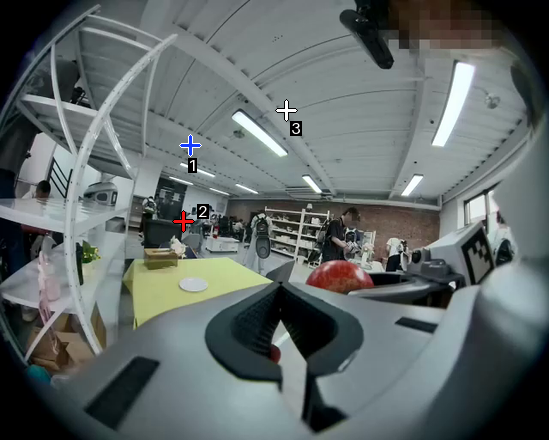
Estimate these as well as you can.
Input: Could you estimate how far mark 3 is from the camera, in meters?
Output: 1.66
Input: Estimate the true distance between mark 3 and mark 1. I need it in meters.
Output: 2.86
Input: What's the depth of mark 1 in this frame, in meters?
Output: 2.93
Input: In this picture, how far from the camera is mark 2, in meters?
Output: 4.78
